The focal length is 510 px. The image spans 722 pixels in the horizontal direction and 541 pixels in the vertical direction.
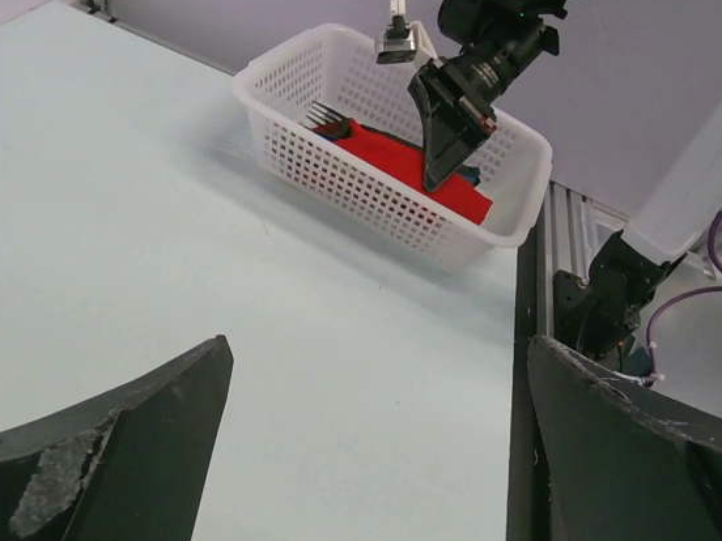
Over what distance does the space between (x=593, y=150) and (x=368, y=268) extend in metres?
0.432

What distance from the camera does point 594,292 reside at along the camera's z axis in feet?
1.736

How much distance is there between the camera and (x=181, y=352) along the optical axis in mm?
444

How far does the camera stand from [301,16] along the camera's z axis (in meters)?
0.738

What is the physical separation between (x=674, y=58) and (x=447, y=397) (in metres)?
0.536

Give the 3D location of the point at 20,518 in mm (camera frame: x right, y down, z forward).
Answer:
(-43, 32, 65)

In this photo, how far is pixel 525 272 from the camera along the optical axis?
0.657 metres

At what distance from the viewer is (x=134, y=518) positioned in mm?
93

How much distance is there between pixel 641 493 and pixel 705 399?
2.140 feet

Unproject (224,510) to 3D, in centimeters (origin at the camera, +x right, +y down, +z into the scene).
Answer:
(-10.0, 17.6, 37.2)

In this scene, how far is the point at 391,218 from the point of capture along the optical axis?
56.9cm

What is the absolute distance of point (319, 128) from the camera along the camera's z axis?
63.1 centimetres

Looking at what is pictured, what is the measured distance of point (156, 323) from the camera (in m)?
0.454

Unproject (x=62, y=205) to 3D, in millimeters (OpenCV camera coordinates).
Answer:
(-288, -62, 506)

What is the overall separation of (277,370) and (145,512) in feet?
1.201

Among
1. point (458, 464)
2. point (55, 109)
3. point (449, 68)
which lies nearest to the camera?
point (458, 464)

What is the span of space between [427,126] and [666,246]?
264 mm

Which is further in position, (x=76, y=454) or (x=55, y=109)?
(x=55, y=109)

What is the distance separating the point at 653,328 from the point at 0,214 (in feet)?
2.459

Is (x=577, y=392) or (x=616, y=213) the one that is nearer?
(x=577, y=392)

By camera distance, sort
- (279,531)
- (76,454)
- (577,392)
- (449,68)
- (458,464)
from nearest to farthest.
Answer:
(76,454) → (577,392) → (279,531) → (458,464) → (449,68)

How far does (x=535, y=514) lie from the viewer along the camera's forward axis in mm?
441

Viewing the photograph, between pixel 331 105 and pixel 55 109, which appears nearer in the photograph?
pixel 55 109
